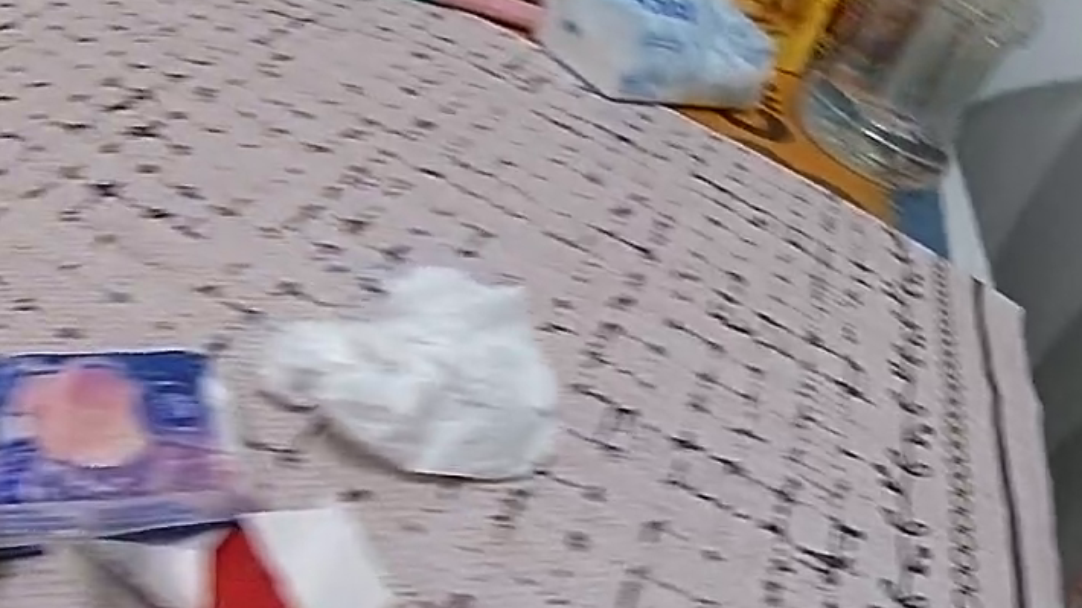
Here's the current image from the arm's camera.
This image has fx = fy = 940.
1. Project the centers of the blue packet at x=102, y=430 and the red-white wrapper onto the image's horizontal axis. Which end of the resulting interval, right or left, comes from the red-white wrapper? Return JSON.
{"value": "right"}
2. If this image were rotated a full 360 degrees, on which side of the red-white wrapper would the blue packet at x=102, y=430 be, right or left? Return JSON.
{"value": "left"}
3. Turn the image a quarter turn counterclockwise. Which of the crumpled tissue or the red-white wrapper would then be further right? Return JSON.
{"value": "the red-white wrapper"}
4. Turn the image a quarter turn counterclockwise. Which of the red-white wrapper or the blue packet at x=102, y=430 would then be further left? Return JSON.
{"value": "the blue packet"}
